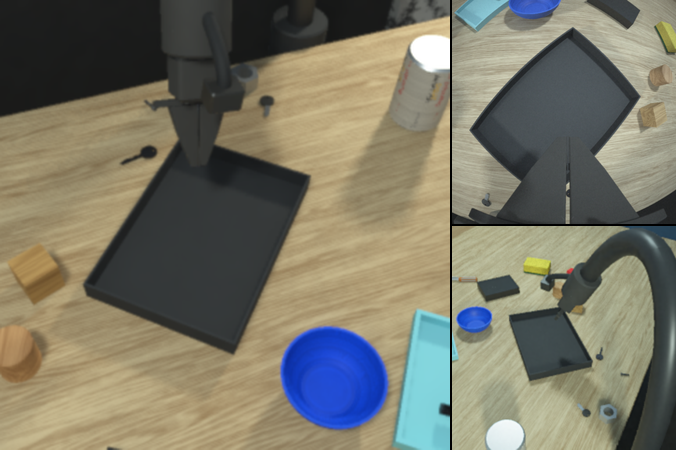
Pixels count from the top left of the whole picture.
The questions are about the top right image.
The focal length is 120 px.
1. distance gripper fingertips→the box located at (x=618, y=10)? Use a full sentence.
Distance from the claw tips to the box located at (x=618, y=10) is estimated at 30.6 cm.
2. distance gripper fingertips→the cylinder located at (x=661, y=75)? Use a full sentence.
Distance from the claw tips to the cylinder located at (x=661, y=75) is estimated at 24.6 cm.
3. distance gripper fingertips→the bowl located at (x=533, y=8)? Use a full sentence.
Distance from the claw tips to the bowl located at (x=533, y=8) is estimated at 27.7 cm.
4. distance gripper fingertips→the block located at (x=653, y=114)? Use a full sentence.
Distance from the claw tips to the block located at (x=653, y=114) is estimated at 19.0 cm.
